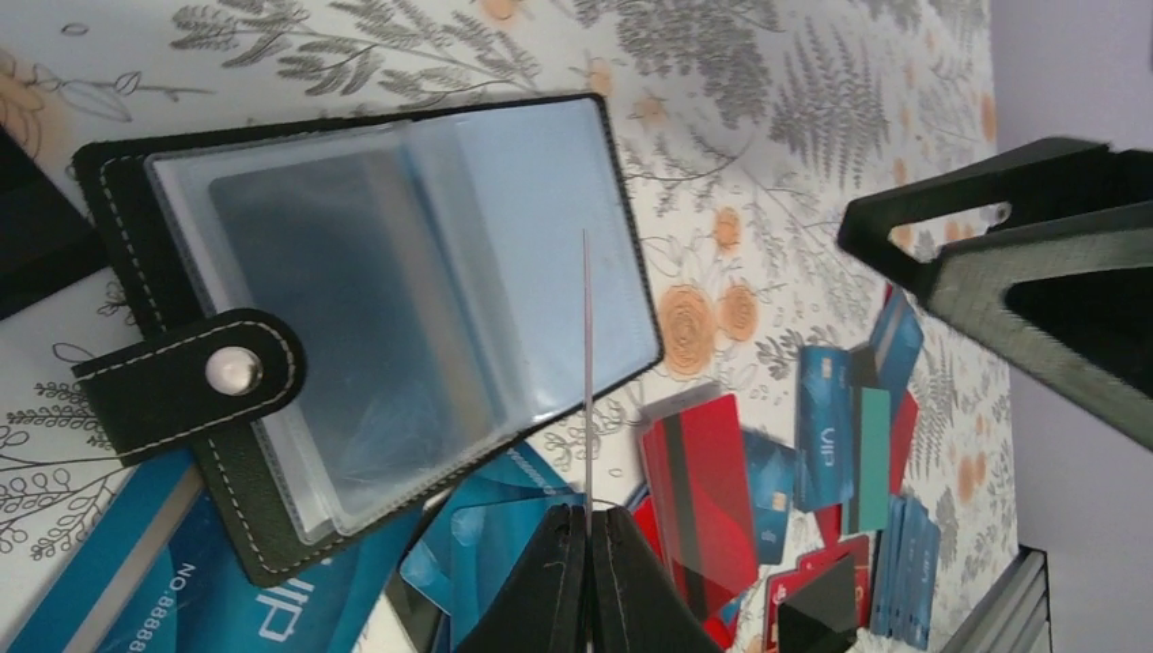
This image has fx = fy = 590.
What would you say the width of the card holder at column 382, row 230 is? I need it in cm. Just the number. 10.3
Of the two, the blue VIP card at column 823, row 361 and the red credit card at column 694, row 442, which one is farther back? blue VIP card
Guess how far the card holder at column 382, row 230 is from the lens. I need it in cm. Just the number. 15.4
